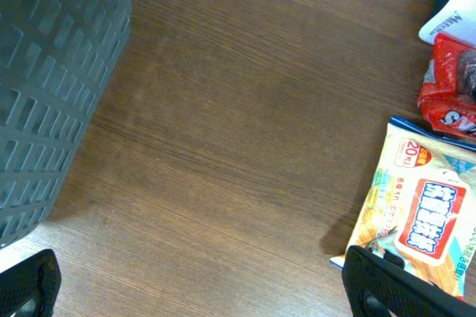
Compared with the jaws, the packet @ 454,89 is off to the right.
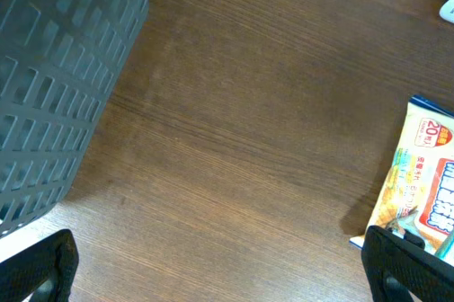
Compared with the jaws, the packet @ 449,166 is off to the right.
